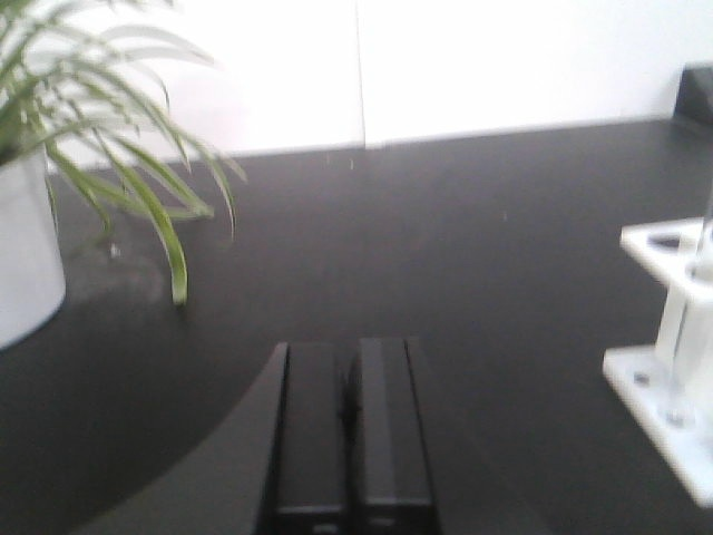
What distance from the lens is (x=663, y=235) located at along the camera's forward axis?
306 millimetres

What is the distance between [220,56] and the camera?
73.4 cm

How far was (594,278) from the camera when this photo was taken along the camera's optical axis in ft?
1.446

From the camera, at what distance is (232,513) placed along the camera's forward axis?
65 mm

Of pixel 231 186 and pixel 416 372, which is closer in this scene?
pixel 416 372

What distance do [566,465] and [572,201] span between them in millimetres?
350

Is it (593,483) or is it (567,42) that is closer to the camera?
(593,483)

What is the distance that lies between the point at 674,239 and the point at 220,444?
0.972ft

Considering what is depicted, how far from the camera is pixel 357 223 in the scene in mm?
561

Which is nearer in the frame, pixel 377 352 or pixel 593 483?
pixel 377 352

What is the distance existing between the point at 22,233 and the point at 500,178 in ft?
1.580

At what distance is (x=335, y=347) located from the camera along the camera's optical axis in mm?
388

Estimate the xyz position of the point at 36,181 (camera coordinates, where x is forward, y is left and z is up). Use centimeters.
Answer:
(41.2, 23.0, 4.7)

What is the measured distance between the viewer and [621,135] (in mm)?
741

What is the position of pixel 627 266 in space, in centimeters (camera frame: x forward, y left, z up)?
(45.2, -23.0, -1.8)

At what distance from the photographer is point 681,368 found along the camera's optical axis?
0.300 m

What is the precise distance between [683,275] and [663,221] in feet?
0.963
